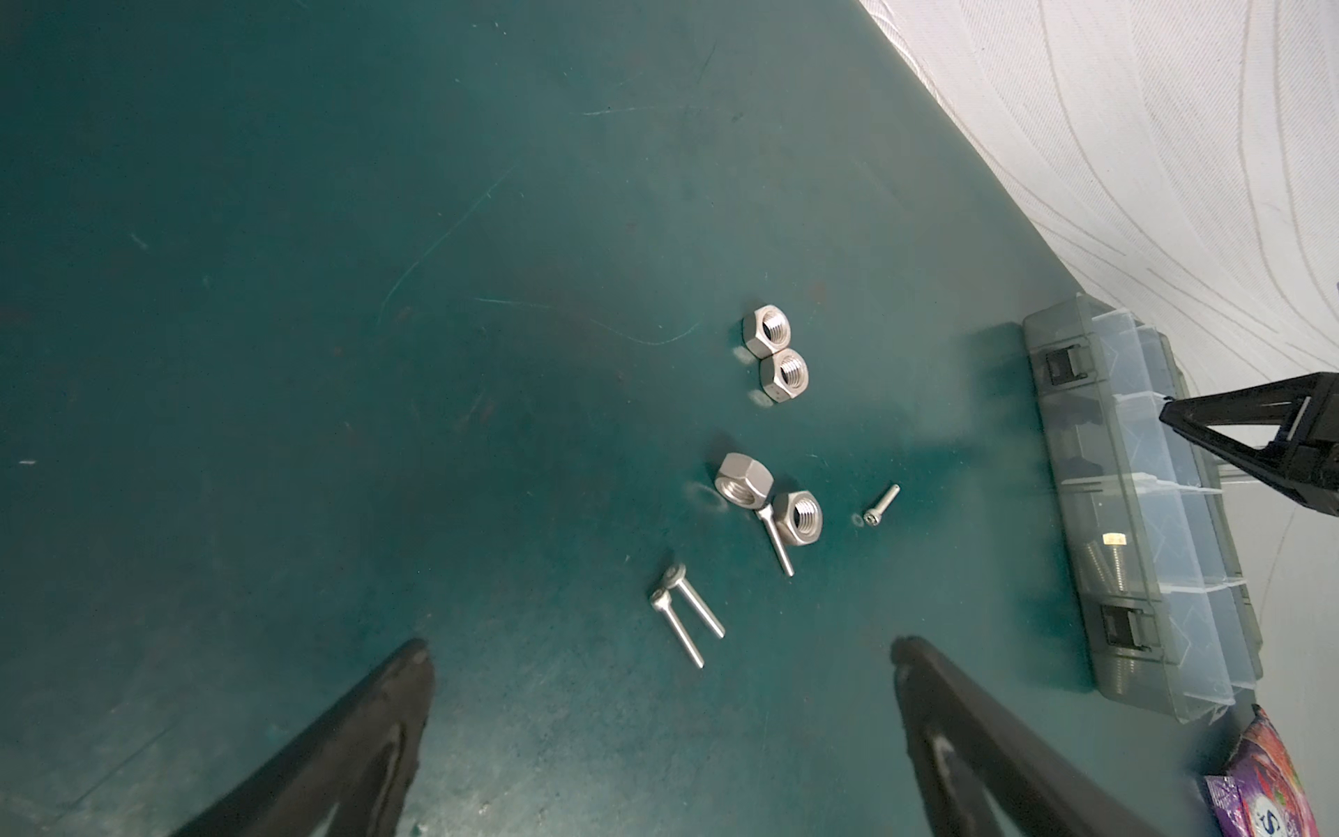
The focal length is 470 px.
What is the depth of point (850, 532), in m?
0.255
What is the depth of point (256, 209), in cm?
15.2
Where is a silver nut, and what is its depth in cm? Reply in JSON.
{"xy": [783, 370], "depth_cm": 24.1}
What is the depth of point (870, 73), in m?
0.378
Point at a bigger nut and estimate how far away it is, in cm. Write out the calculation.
Position in the image: (741, 478)
Endpoints: (718, 470), (769, 492)
Span in pixels = √((769 - 718)² + (492 - 470)²) = 56 px
Real span ≈ 2.4 cm
Distance from the camera = focal length × real span / span in pixels = 470 × 2.4 / 56 = 20.1 cm
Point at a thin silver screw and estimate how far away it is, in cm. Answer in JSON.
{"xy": [881, 507], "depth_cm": 26.9}
